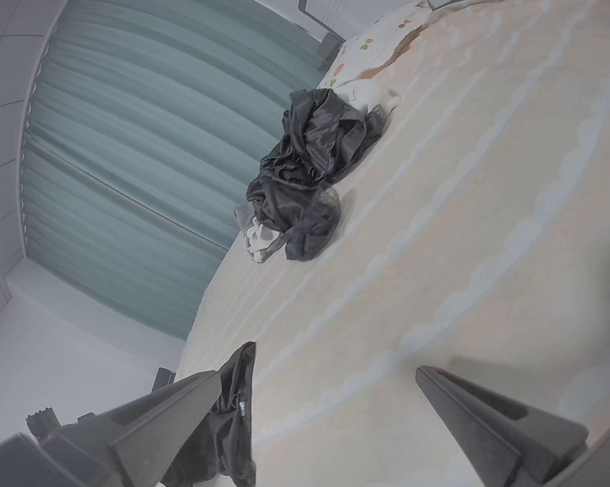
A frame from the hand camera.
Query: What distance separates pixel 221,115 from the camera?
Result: The depth is 1.297 metres.
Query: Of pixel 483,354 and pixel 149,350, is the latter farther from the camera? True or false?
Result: true
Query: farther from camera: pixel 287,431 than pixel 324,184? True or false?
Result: false
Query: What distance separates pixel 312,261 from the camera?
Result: Close to 0.284 metres.
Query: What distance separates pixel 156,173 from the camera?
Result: Close to 1.406 metres.
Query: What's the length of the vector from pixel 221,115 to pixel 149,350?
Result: They're about 2.572 metres apart.
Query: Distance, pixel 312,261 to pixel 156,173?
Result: Roughly 1.692 metres in a straight line.
